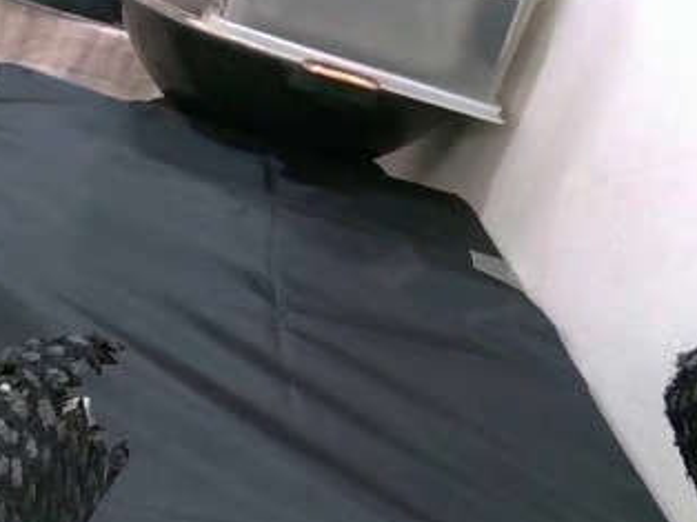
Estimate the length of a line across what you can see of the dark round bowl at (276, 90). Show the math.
Actual span ≈ 30.1 cm
Opposite edges: (122, 4), (387, 152)
Span in pixels = √((387 - 122)² + (152 - 4)²) = 304 px
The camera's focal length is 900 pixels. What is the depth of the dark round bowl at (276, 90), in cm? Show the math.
Depth = focal length · actual span / span in pixels = 900 · 30.1 / 304 = 89.1 cm
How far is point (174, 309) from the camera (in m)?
0.496
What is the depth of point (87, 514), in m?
0.089
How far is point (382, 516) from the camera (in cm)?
38.6
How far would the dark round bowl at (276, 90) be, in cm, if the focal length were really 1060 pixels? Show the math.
Depth = focal length · actual span / span in pixels = 1060 · 30.1 / 304 = 105.0 cm
